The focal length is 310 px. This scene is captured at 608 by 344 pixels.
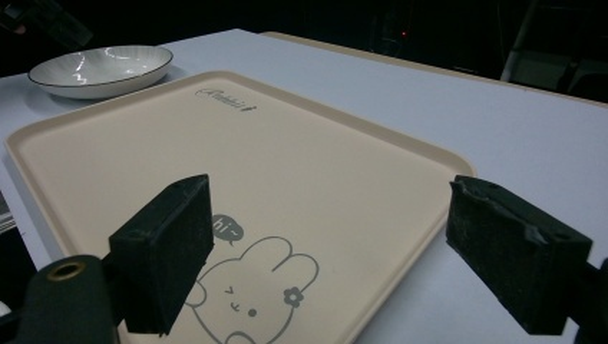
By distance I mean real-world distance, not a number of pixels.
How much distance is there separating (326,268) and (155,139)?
9.22 inches

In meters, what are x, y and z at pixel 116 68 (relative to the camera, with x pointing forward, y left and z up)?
(0.494, 0.298, 0.165)

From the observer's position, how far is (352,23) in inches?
65.92

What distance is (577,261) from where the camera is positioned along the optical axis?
0.065 m

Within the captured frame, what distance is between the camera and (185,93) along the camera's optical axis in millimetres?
422

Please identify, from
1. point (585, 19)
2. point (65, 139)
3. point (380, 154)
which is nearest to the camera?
point (380, 154)

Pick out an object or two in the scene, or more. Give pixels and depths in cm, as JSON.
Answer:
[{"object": "printed rabbit", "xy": [247, 301], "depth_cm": 17.3}]

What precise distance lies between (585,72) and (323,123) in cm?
152.2

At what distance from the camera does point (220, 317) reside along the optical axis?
0.545 feet

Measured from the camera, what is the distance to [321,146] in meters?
0.306

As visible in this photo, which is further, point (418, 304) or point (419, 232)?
point (419, 232)

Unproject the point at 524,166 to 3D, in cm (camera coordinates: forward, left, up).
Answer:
(27.8, -19.8, 0.4)

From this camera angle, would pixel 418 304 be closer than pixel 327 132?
Yes

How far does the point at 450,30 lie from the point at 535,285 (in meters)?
1.714

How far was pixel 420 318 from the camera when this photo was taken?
0.542 feet

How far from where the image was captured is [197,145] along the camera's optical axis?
1.030 ft

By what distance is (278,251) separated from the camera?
202mm

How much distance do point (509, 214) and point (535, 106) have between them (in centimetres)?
39.5
